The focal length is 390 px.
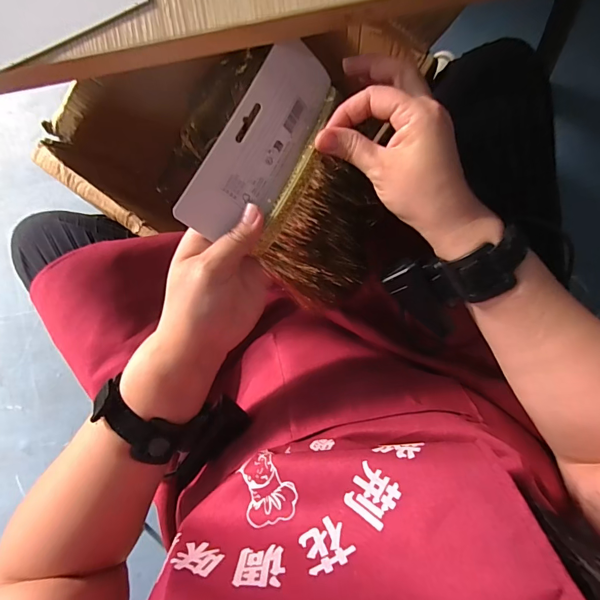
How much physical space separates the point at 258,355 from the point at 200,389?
0.126 m

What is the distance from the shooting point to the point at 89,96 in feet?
2.091

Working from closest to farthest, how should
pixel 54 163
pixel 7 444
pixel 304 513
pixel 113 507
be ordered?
pixel 304 513, pixel 113 507, pixel 54 163, pixel 7 444

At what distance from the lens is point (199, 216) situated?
260 mm

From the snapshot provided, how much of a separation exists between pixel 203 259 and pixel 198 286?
18 millimetres

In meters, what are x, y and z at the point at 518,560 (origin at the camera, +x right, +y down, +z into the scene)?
(0.099, 0.118, 0.177)

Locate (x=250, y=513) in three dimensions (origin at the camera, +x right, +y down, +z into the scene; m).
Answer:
(-0.031, 0.136, 0.249)

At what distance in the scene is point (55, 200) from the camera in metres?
1.086

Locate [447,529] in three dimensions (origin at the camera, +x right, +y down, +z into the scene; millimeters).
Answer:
(73, 114, 195)

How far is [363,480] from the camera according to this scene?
0.747ft

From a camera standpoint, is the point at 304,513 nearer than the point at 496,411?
Yes

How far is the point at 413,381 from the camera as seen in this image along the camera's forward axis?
13.05 inches

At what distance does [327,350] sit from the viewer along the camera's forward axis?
0.383 metres

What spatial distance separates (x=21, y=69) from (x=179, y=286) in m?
0.193

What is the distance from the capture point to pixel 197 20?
257 millimetres

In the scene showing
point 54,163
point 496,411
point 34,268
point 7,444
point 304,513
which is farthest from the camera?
point 7,444

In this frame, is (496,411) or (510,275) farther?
(496,411)

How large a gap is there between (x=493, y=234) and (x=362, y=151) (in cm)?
10.5

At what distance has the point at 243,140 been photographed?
268 millimetres

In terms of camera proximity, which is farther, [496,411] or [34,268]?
[34,268]

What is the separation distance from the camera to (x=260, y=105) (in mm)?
271

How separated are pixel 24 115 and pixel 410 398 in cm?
122.2

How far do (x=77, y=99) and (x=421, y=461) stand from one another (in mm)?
727
